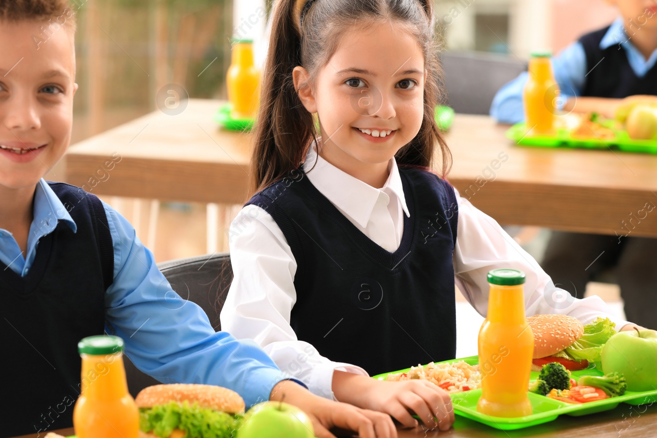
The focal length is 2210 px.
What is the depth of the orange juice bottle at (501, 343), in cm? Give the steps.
Edge pixels: (507, 269), (504, 417)
Actual size ≈ 13.6 cm
Apparent size = √((507 − 504)² + (417 − 269)²) = 148 px
Distance from the camera = focal length × actual size ÷ apparent size = 2210 × 13.6 ÷ 148 = 203.1 cm
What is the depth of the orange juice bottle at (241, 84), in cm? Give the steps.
Edge pixels: (245, 39), (241, 118)
Actual size ≈ 12.4 cm
Apparent size = √((245 − 241)² + (118 − 39)²) = 79 px
Distance from the camera = focal length × actual size ÷ apparent size = 2210 × 12.4 ÷ 79 = 346.9 cm
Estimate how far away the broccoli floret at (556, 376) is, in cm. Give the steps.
Edge pixels: (538, 376), (570, 376)
Actual size ≈ 3.0 cm
Apparent size = 570 − 538 = 32 px
Distance from the camera = focal length × actual size ÷ apparent size = 2210 × 3.0 ÷ 32 = 207.2 cm
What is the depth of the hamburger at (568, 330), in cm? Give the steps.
Edge pixels: (529, 325), (615, 325)
Actual size ≈ 8.4 cm
Apparent size = 615 − 529 = 86 px
Distance from the camera = focal length × actual size ÷ apparent size = 2210 × 8.4 ÷ 86 = 215.9 cm
